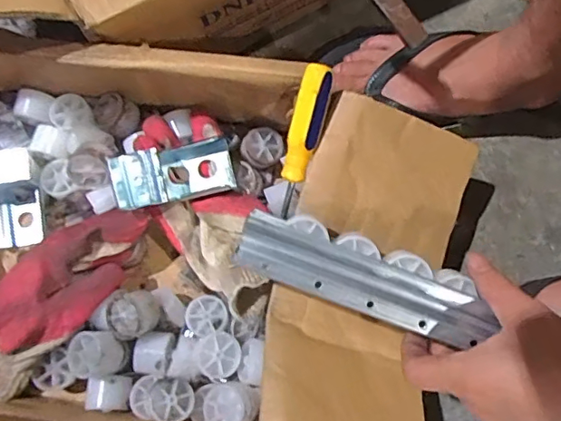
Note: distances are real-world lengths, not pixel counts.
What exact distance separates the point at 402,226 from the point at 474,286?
0.286 feet

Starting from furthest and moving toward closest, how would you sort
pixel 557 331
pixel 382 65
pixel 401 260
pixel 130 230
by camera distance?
pixel 382 65 > pixel 130 230 > pixel 401 260 > pixel 557 331

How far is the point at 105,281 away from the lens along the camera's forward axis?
0.435 meters

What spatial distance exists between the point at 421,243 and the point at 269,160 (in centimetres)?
15.4

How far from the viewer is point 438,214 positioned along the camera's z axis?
1.370 ft

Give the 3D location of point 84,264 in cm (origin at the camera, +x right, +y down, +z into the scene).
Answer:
(-15.9, 4.4, 43.7)

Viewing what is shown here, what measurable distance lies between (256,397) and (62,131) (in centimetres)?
29.2

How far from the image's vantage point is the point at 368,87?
476 mm

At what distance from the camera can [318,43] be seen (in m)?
0.536

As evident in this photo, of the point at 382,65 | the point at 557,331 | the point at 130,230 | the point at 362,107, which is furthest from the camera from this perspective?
the point at 382,65

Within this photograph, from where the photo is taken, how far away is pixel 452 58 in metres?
0.450

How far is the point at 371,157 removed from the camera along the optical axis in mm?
394

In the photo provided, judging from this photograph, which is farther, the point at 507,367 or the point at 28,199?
the point at 28,199

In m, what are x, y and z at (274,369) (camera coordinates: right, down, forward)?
(-0.004, 0.109, 0.360)

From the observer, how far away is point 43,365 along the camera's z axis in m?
0.443

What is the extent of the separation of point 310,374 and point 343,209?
4.78 inches

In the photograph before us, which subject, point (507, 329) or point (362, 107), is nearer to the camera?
point (507, 329)

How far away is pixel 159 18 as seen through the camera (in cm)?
42.1

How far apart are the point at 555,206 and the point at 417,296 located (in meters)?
0.230

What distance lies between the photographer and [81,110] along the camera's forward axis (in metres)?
0.501

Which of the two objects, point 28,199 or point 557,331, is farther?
point 28,199

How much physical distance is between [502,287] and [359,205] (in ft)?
0.396

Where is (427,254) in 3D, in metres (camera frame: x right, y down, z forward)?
(0.119, 0.036, 0.422)
